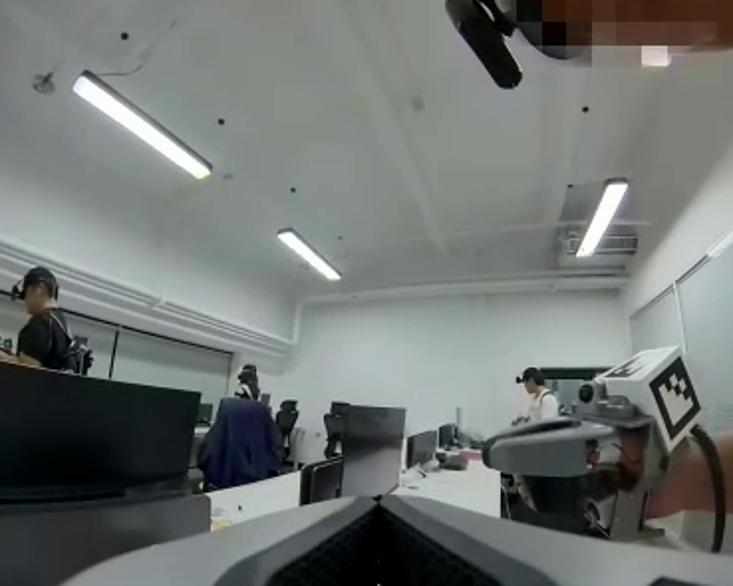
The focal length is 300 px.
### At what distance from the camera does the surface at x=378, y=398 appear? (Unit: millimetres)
~4047 millimetres

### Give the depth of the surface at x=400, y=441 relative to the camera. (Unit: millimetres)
~1223 millimetres

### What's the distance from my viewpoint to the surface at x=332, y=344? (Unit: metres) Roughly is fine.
~4.64 metres

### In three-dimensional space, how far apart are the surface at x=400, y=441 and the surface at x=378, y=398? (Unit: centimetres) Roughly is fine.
~294 centimetres

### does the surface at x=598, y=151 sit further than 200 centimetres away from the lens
yes

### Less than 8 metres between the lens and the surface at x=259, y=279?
yes

